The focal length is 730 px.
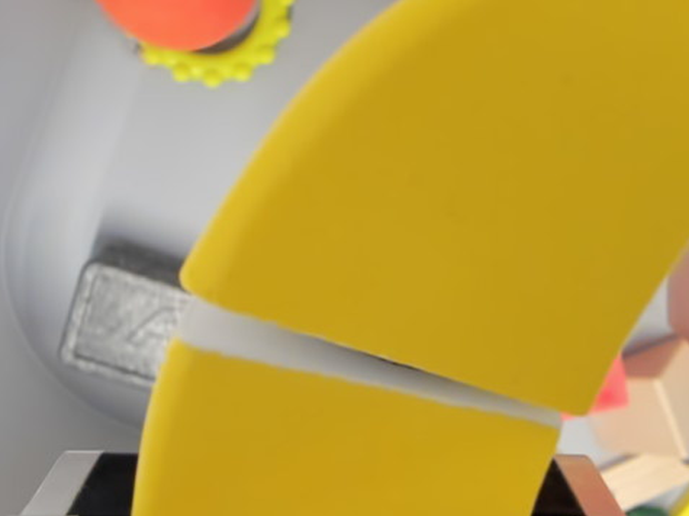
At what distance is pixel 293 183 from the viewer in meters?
0.07

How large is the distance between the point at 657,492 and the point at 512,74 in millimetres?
351

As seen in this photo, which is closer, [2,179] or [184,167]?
[2,179]

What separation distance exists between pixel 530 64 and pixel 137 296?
10.37 inches

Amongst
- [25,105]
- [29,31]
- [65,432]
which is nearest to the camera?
[29,31]

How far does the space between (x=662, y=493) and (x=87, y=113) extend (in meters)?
0.33

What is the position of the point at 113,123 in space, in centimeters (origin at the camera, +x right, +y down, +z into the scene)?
(-9.7, -5.6, 31.4)

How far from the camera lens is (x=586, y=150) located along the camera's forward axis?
0.07 m

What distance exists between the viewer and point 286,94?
1.028 feet

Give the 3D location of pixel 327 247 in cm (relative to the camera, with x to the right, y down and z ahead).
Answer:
(-0.2, -0.1, 7.0)

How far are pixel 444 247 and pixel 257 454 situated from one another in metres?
0.03

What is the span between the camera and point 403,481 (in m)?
0.08

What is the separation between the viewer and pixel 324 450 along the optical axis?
7.7cm

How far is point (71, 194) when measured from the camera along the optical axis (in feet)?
1.06

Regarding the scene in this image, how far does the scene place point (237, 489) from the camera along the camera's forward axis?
0.08 metres

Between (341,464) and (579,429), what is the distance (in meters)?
0.31

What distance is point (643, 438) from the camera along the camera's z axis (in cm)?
34.0

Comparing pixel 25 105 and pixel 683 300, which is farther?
pixel 683 300

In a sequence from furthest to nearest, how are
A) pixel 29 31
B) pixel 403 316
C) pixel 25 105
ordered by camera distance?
pixel 25 105 > pixel 29 31 > pixel 403 316

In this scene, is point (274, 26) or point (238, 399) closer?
point (238, 399)

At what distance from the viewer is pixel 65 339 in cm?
31.3

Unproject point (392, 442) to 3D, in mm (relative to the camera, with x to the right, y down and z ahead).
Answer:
(5, 20, 77)
